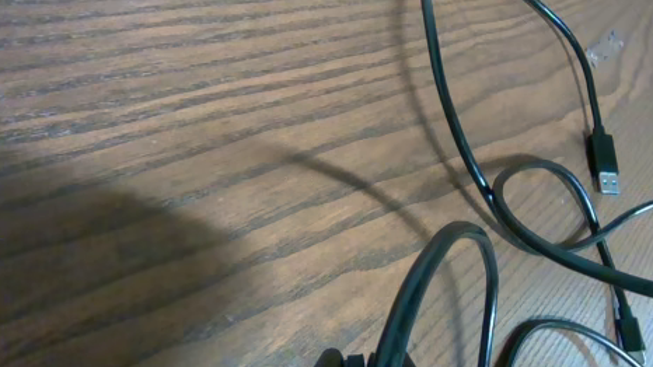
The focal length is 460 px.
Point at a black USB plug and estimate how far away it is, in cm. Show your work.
Location: (601, 147)
Edges: (597, 132), (608, 193)
Size in pixels = √((608 − 597)² + (193 − 132)²) = 62 px
Real size ≈ 4.0 cm
Distance from the camera = focal length × real size / size in pixels = 460 × 4.0 / 62 = 29.7 cm
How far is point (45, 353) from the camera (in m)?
0.101
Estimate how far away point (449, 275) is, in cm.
18.5
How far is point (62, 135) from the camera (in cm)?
11.3
